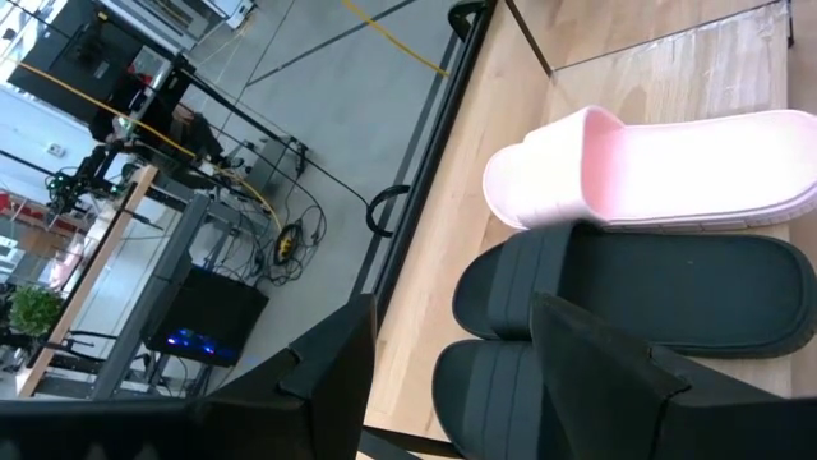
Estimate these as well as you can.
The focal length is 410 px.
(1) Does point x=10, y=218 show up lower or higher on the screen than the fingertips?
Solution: higher
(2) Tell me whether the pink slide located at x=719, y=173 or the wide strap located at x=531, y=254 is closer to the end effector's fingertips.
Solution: wide strap
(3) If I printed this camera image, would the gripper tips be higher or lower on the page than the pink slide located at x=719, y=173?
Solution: lower
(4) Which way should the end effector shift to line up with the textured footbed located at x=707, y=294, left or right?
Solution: right
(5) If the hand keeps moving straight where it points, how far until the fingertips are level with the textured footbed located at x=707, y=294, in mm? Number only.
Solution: 129
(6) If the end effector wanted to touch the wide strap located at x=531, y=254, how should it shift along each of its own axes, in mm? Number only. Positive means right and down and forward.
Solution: [80, 66, 193]
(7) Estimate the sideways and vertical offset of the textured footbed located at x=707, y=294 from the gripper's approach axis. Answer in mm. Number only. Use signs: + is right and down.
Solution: [172, 66]
